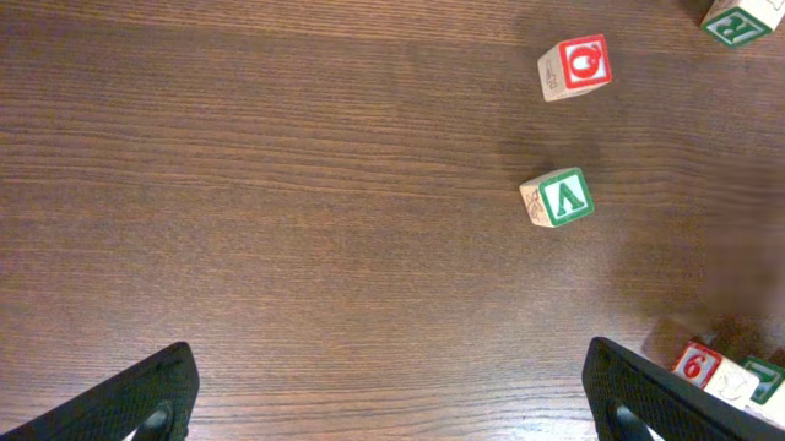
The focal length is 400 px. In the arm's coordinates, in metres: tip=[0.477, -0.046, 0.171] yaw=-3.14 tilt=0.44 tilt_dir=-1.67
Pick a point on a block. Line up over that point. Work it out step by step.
Block: pixel (573, 66)
Spot straight below the gripper: (378, 265)
Offset right in the image ~ 0.117 m
Offset up in the image ~ 0.128 m
Image right, in the arm's axes = (cos(yaw), sin(yaw)) = (cos(-3.14), sin(-3.14)) = (-1.000, -0.002)
Image up, in the arm's axes = (-sin(yaw), cos(yaw)) = (0.002, -1.000)
Move = offset right * image right + offset up * image up = 0.117 * (-1.000, -0.002) + 0.128 * (0.002, -1.000) = (-0.117, -0.128) m
Target = tip + move = (0.477, -0.046) + (-0.117, -0.128) = (0.360, -0.174) m
Distance to move = sqrt((-0.117)**2 + (-0.128)**2) = 0.173 m
Already lined up (within 0.02 m)? 0.173 >= 0.02, so no
